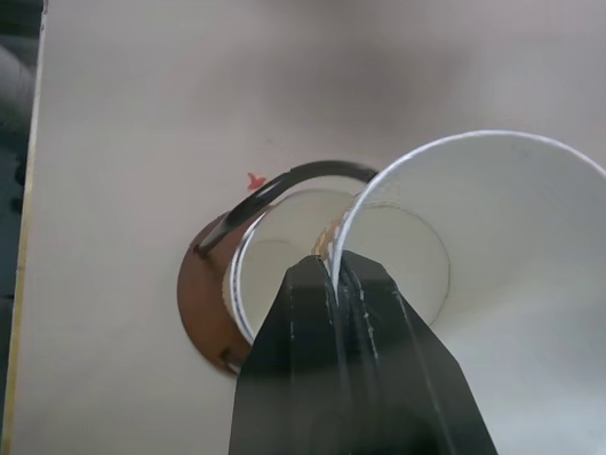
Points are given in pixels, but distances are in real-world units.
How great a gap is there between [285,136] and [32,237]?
0.16 m

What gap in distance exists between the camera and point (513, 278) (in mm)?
128

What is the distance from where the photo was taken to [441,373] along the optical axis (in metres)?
0.07

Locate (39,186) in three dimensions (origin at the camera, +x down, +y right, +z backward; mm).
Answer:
(-23, -151, -251)

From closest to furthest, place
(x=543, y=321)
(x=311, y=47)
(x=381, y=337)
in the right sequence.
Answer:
(x=381, y=337)
(x=543, y=321)
(x=311, y=47)

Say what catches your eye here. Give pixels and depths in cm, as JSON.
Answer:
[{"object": "holder", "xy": [198, 308], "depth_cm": 26.1}]

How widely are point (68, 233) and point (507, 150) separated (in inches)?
9.35

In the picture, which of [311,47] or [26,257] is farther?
[311,47]

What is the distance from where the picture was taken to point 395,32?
33.6 centimetres

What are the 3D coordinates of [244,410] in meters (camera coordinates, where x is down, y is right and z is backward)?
(0.025, -0.008, -0.061)

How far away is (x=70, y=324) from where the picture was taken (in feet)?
0.80

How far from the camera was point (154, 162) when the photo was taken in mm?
270

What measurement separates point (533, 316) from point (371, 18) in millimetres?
275

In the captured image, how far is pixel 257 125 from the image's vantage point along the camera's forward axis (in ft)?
0.96

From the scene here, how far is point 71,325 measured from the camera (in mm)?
243

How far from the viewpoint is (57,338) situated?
0.24m

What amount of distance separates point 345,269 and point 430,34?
1.043ft

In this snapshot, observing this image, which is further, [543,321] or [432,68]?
[432,68]
